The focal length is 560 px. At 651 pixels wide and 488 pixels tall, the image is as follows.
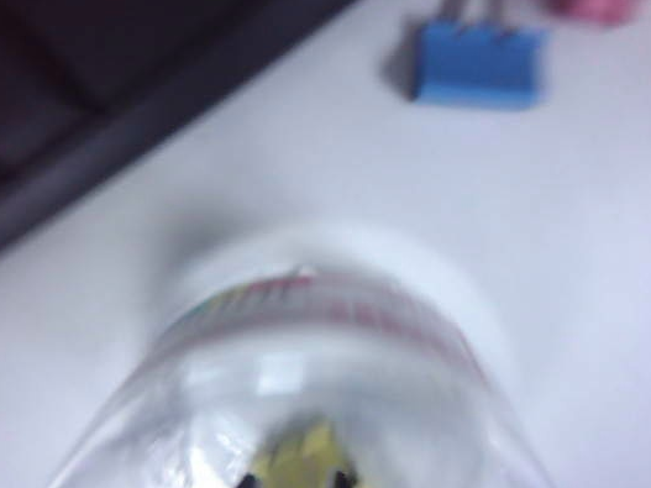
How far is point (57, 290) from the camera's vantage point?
5.50 inches

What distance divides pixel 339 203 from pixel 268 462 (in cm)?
7.1

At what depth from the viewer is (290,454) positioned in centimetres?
14.3

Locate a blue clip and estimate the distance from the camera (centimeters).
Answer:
[478,63], 11.6 centimeters

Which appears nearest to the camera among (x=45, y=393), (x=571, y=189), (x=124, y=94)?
(x=124, y=94)

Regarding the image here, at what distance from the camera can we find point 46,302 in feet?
0.462

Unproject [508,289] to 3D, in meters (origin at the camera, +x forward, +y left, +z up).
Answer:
(0.136, -0.045, -0.011)

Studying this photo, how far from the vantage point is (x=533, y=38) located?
11.6cm

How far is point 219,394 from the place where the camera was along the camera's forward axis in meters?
0.142

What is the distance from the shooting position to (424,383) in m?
0.140

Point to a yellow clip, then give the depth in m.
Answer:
(297, 471), 0.144 m

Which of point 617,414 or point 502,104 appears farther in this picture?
point 617,414

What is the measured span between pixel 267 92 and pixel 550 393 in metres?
0.104

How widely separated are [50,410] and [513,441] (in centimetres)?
12.3

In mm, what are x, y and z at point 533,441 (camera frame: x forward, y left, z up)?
(149, -57, -54)

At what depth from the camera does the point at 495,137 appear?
0.410ft

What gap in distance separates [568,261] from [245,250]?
0.256ft

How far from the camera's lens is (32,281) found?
13.9 cm

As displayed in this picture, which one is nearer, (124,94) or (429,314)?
(124,94)
